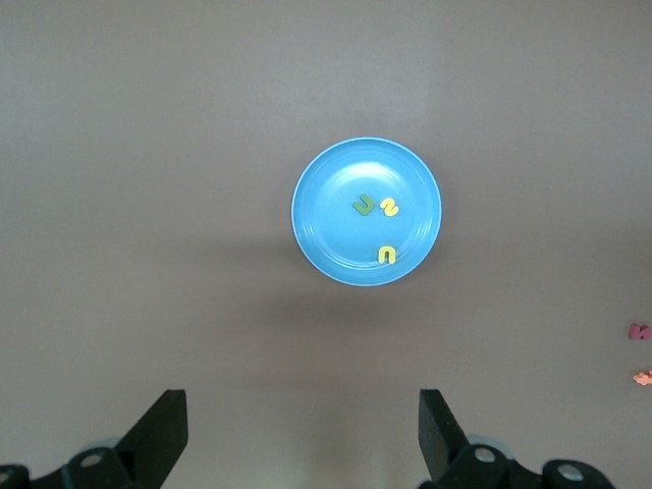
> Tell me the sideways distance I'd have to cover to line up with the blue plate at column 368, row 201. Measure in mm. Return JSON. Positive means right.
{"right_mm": 62}
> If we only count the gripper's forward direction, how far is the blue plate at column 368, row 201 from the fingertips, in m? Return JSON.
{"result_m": 0.380}
